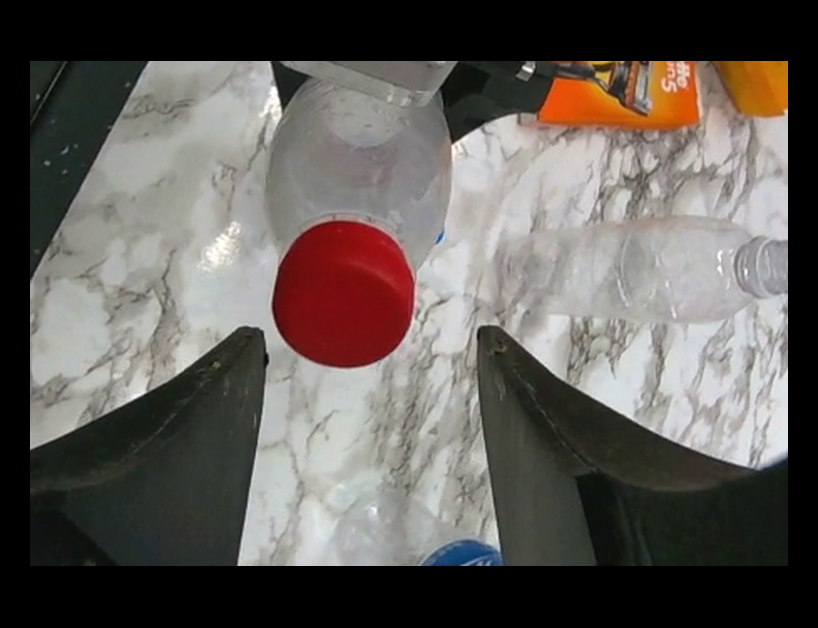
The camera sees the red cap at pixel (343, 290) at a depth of 5.4 in.
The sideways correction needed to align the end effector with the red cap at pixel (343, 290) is 0.2 in to the left.
